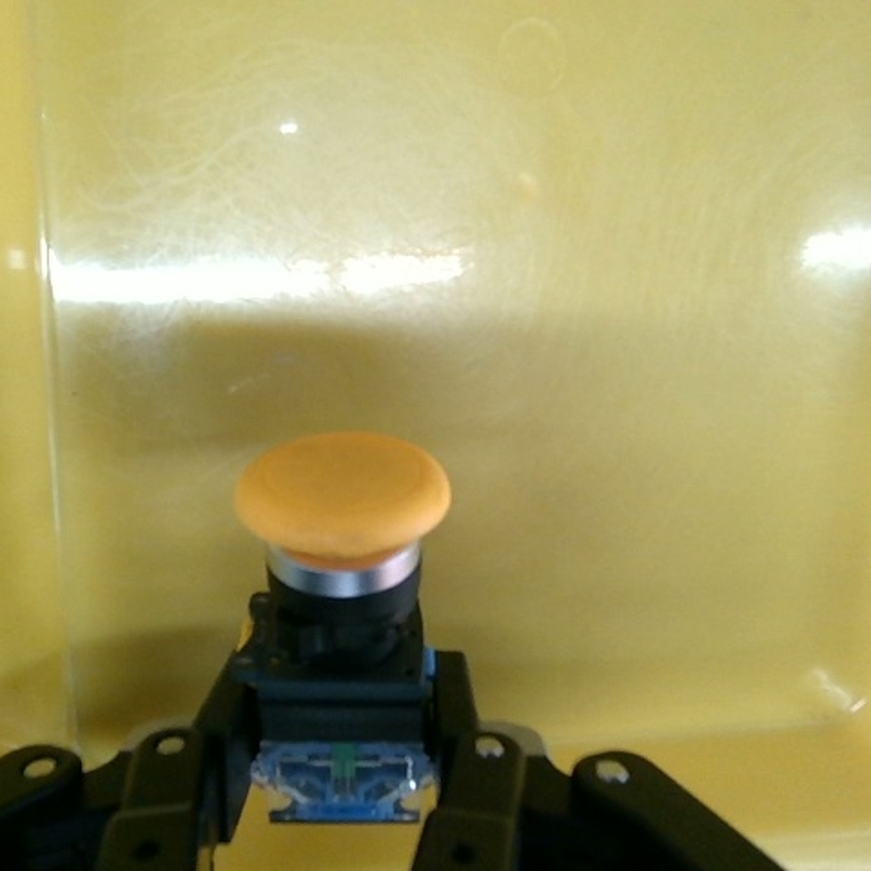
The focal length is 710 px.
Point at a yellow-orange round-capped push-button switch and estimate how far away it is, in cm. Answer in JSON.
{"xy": [343, 499], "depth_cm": 12.6}
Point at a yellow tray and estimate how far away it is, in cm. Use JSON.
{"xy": [630, 254], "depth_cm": 16.9}
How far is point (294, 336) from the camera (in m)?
0.16
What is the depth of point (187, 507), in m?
0.17
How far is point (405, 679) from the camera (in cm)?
13.0
